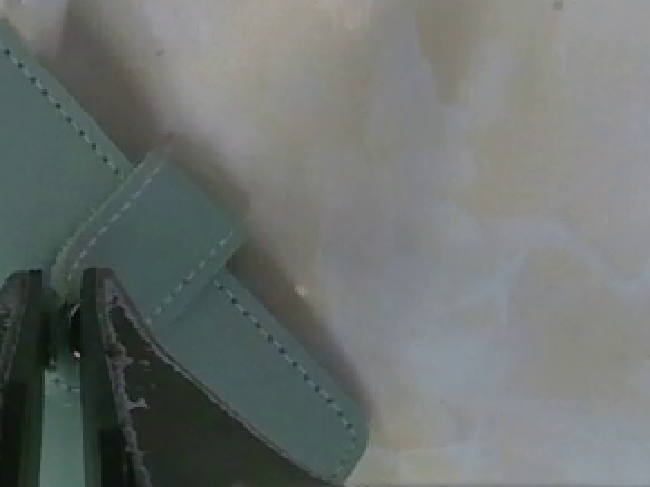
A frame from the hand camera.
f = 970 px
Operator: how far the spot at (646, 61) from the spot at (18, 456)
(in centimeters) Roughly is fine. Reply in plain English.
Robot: The distance from the spot at (646, 61) to the spot at (18, 456) is 11 centimeters.
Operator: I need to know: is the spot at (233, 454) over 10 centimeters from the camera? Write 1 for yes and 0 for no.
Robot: 0
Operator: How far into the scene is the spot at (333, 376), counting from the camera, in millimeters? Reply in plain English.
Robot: The spot at (333, 376) is at a depth of 177 millimeters.
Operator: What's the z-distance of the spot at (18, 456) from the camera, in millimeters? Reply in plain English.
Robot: From the viewpoint of this photo, the spot at (18, 456) is 77 millimeters away.
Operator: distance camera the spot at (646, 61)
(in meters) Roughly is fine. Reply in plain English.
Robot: The spot at (646, 61) has a depth from the camera of 0.15 meters.
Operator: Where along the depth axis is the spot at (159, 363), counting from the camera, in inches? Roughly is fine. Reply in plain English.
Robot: From the lens, the spot at (159, 363) is about 4 inches away.
